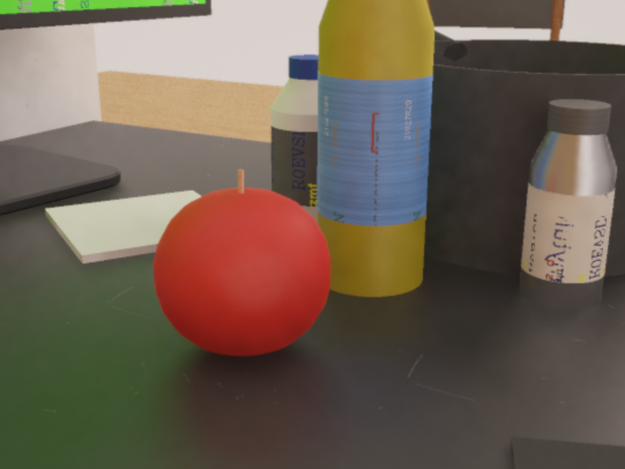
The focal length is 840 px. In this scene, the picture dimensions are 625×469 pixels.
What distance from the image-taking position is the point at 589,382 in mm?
358

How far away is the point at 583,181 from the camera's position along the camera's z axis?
41.1 cm

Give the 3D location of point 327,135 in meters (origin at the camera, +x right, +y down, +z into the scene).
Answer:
(0.008, -0.051, 0.435)

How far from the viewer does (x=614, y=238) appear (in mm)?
471

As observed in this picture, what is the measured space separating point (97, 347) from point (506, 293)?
8.48 inches

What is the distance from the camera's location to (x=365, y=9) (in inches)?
16.02

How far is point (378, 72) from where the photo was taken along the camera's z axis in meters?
0.41

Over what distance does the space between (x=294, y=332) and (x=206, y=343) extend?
3.8cm

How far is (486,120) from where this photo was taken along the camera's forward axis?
1.508 ft

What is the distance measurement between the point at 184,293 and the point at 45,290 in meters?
0.14

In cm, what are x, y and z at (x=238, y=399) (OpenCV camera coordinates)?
(-3.0, 6.8, 34.5)

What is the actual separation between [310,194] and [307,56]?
0.303 feet

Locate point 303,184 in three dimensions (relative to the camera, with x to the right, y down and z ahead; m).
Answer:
(-0.006, -0.033, 0.554)

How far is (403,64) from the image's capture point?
41.3 cm

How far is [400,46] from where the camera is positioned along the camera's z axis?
16.12 inches

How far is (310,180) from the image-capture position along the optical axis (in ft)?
1.81
